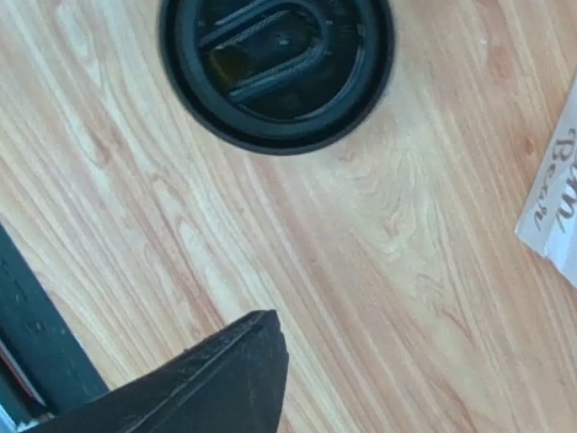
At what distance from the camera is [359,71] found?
307 mm

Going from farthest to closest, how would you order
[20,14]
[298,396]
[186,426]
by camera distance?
[298,396], [20,14], [186,426]

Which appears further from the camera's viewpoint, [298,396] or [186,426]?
[298,396]

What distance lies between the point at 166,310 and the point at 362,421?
0.129 m

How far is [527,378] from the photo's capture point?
18.37 inches

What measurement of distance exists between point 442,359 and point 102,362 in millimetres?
185

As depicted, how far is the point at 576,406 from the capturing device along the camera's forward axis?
474 mm

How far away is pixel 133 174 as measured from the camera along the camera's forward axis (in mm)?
421

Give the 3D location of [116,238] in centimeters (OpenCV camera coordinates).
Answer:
(-8.3, 1.1, 42.8)

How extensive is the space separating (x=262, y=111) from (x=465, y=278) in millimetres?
192

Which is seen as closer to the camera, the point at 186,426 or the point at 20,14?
the point at 186,426

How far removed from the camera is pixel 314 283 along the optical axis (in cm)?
44.2

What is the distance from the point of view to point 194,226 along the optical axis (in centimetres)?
43.0

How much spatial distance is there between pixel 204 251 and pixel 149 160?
5.4 cm

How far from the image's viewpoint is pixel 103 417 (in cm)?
9.9

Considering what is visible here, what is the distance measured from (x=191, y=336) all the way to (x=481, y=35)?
224 millimetres

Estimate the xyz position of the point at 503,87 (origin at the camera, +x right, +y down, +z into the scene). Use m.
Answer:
(0.118, -0.071, 0.422)

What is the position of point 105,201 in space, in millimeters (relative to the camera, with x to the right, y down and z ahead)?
(-87, -7, 423)

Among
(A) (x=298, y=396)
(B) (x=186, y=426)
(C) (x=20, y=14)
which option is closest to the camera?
(B) (x=186, y=426)

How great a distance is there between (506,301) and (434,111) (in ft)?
0.398

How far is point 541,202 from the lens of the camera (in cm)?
40.9

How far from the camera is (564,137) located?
406mm
